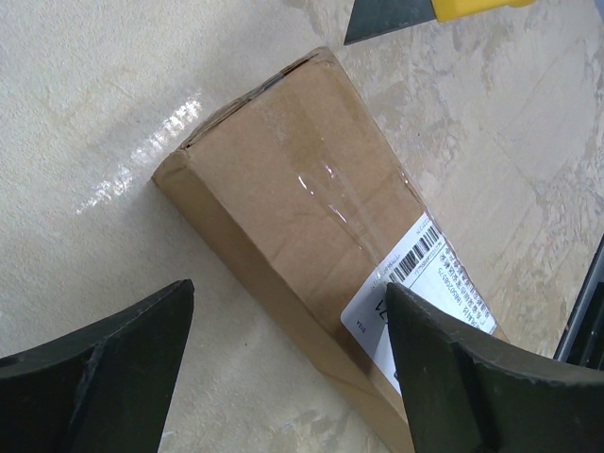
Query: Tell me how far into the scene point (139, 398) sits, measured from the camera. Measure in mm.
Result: Approx. 99 millimeters
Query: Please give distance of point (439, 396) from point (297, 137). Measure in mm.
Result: Approx. 91 millimeters
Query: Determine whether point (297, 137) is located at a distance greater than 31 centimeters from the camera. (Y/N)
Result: N
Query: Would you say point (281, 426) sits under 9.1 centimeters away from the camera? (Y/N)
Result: N
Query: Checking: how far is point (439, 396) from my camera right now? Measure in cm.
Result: Approx. 9.0 centimeters
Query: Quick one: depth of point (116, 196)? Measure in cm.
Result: Approx. 16.5 centimeters
